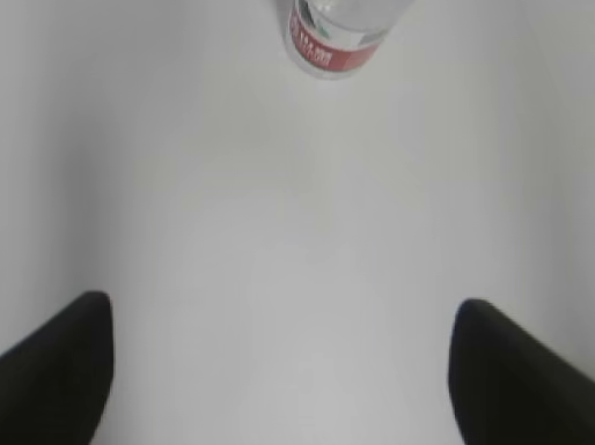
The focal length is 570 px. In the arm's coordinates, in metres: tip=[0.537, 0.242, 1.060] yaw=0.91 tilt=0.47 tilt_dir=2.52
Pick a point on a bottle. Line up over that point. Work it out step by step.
Bottle: pixel (351, 2)
Going straight down, the gripper lands at: (288, 259)
Gap right in the image ≈ 0.030 m
Gap up in the image ≈ 0.131 m
Image right, in the arm's axes = (cos(yaw), sin(yaw)) = (cos(0.91), sin(0.91)) = (0.614, 0.790)
Image up, in the arm's axes = (-sin(yaw), cos(yaw)) = (-0.790, 0.614)
Move = gap right × image right + gap up × image up = 0.030 × (0.614, 0.790) + 0.131 × (-0.790, 0.614) = (-0.085, 0.104) m
Target = tip + move = (0.537, 0.242) + (-0.085, 0.104) = (0.452, 0.346) m
Length of the move = √((-0.085)² + 0.104²) = 0.134 m
Lined up before the move (within 0.02 m)? 0.134 ≥ 0.02, so no
